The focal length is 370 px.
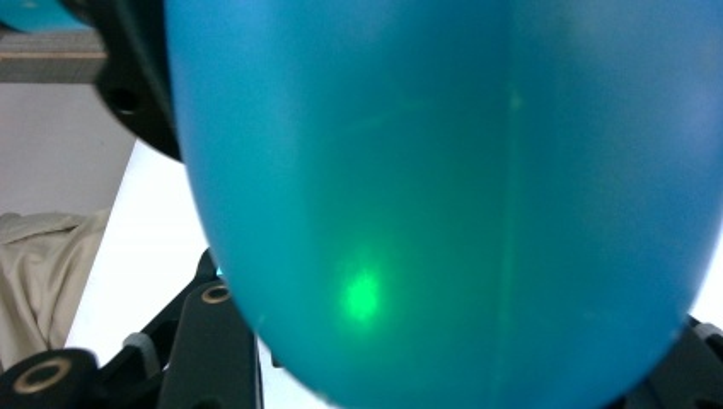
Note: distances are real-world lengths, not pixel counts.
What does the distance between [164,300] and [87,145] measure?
941 mm

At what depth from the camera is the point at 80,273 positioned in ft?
1.080

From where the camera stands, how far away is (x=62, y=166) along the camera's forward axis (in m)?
0.902

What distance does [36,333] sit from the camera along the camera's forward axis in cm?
32.1

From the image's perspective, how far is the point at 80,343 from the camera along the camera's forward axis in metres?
0.203

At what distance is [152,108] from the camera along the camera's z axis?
52 millimetres

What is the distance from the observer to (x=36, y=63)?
990 millimetres

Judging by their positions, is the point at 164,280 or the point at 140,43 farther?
the point at 164,280

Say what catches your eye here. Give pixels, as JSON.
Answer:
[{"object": "bottle", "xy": [444, 196]}]

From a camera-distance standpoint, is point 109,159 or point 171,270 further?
point 109,159

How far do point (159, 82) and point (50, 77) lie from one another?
1.308 metres

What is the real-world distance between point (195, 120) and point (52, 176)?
1113 millimetres

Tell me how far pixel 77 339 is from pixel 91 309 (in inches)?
0.66

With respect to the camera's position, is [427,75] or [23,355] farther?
[23,355]

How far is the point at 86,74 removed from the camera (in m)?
1.007

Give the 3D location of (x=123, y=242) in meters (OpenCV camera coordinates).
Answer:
(-0.148, 0.024, 0.230)

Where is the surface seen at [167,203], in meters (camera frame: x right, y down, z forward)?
(-0.128, 0.000, 0.244)

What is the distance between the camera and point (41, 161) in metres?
0.912
